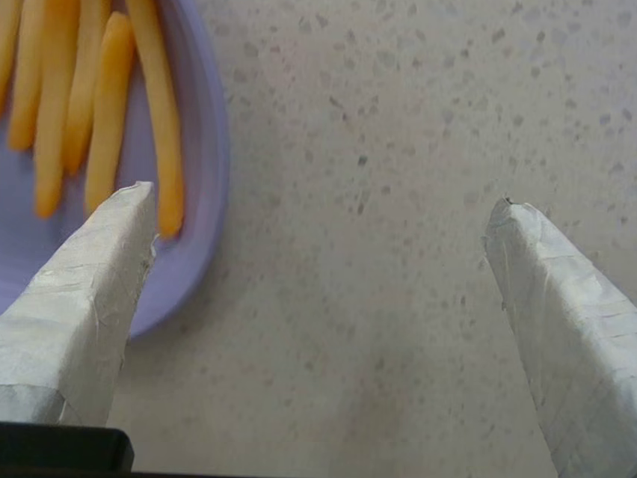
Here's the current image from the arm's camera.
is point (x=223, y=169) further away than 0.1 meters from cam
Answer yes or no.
yes
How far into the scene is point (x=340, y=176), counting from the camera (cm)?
16.7 centimeters
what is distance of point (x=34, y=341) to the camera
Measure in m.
0.074 meters
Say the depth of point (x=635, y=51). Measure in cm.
13.7 centimeters
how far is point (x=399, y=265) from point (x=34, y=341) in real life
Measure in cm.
13.3 centimeters
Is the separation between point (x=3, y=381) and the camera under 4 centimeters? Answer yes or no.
no
